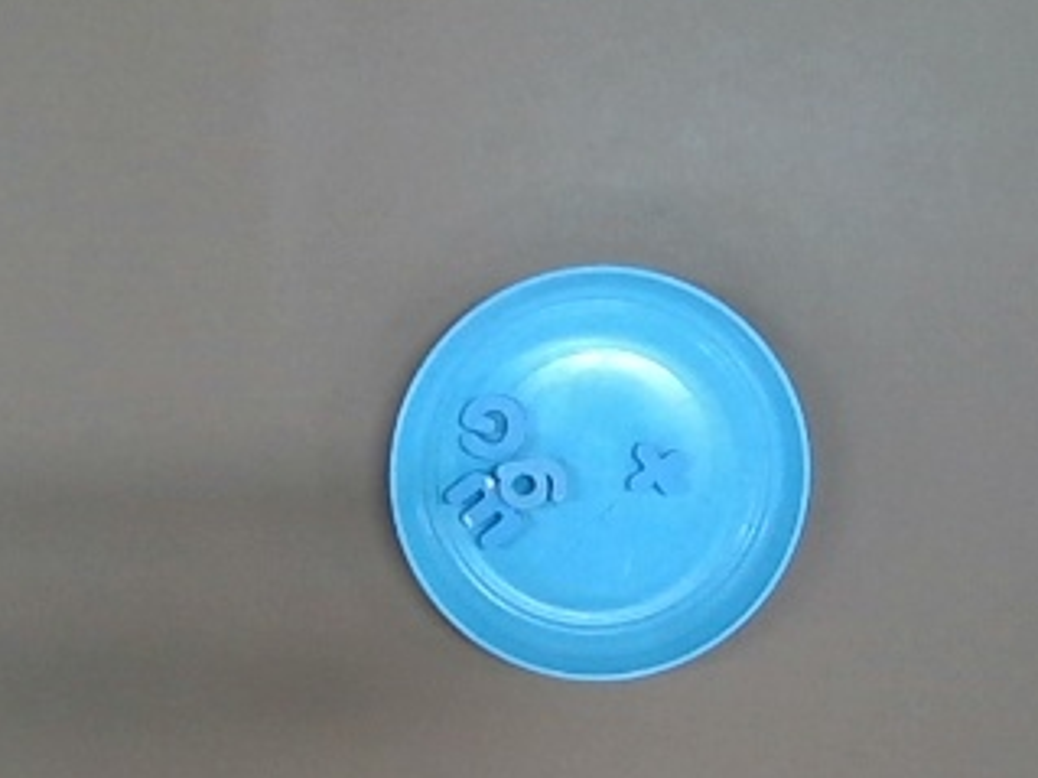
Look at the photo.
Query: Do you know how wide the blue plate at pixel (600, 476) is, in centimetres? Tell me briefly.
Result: The blue plate at pixel (600, 476) has a width of 19.7 centimetres.
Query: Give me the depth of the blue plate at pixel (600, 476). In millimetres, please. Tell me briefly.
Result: The blue plate at pixel (600, 476) appears at a camera distance of 614 millimetres.
